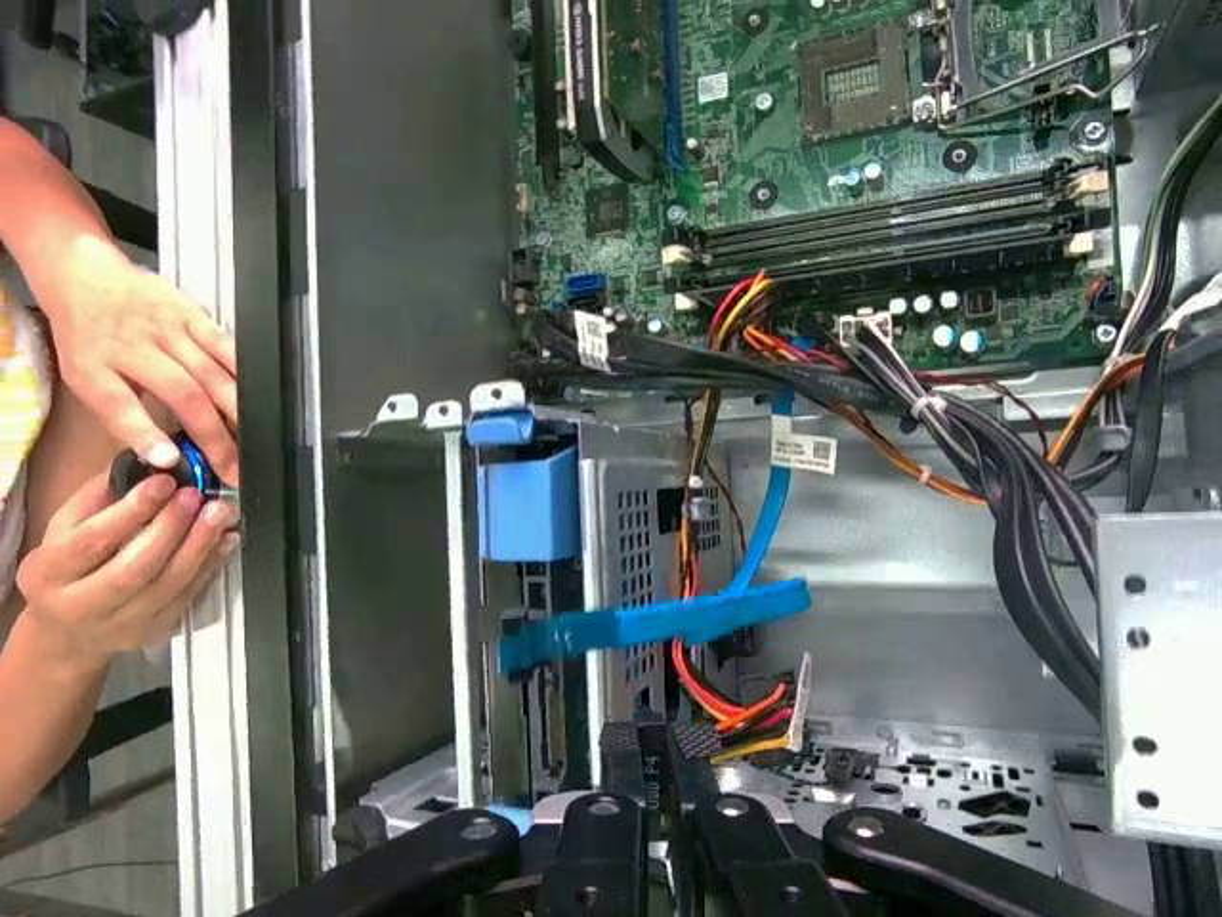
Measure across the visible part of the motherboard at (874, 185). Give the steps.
True size ≈ 24.0 cm
Endpoints: (518, 185), (1110, 185)
Apparent size = 1110 - 518 = 592 px
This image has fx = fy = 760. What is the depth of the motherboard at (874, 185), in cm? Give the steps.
Depth = focal length * true size / apparent size = 760 * 24.0 / 592 = 30.8 cm
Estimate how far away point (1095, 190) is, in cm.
25.0
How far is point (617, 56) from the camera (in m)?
0.279
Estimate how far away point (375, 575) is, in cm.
25.2
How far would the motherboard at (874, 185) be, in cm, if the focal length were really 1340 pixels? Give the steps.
Depth = focal length * true size / apparent size = 1340 * 24.0 / 592 = 54.3 cm
